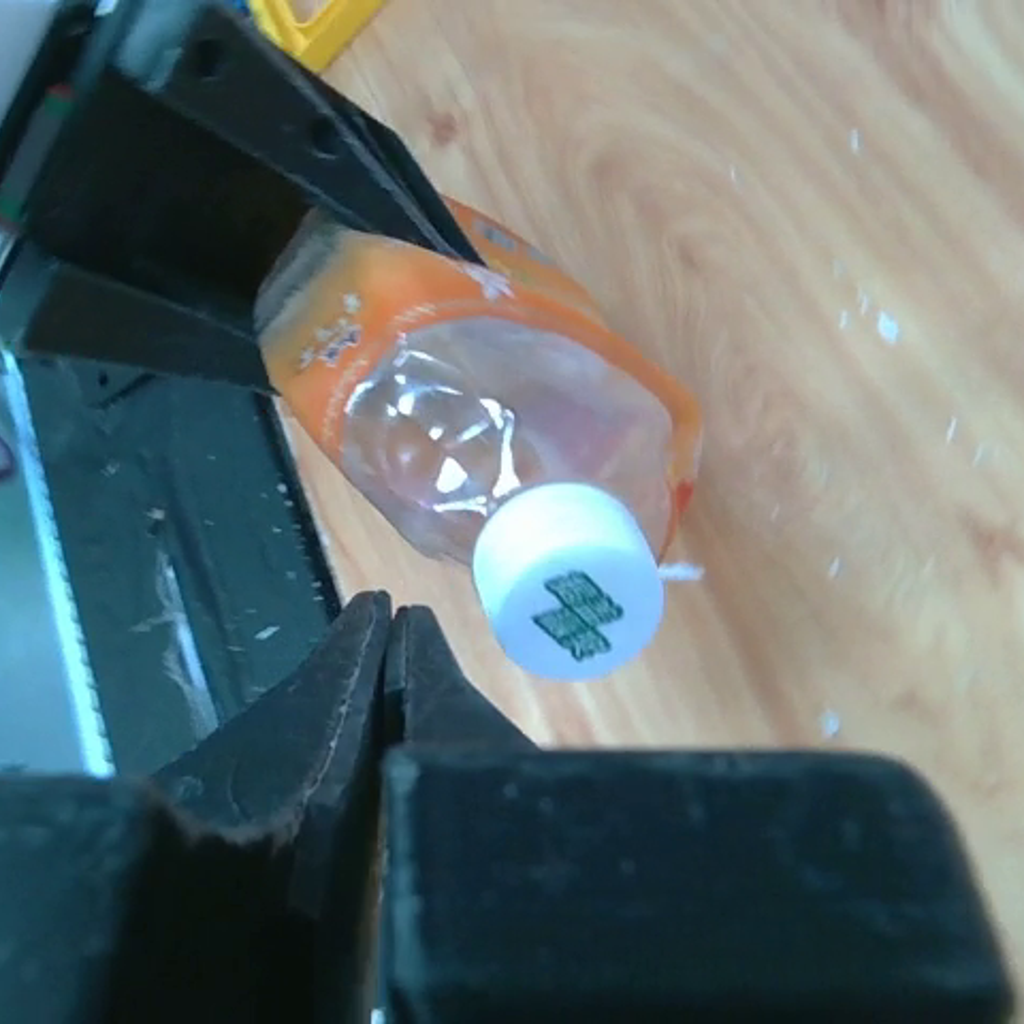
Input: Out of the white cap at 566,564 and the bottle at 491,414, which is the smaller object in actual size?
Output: the white cap
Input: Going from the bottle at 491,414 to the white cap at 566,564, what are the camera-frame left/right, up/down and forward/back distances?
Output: right by 0.010m, down by 0.026m, back by 0.024m
